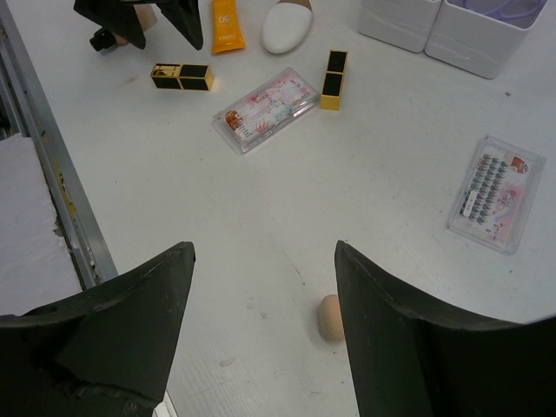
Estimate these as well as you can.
The nearer to the camera, of the spot at (268, 315) and the spot at (326, 171), is the spot at (268, 315).
Taking depth into account, the spot at (121, 40) and the spot at (268, 315) are 42.9 centimeters apart.
The spot at (302, 170) is at a depth of 37.8 centimeters.
Ranking the spot at (111, 253) and the spot at (335, 339) by depth, the farther comes out as the spot at (111, 253).
The spot at (531, 62) sits 41.3 centimeters from the camera.
Seen from the camera, the spot at (121, 40) lies at a depth of 47.4 centimeters.
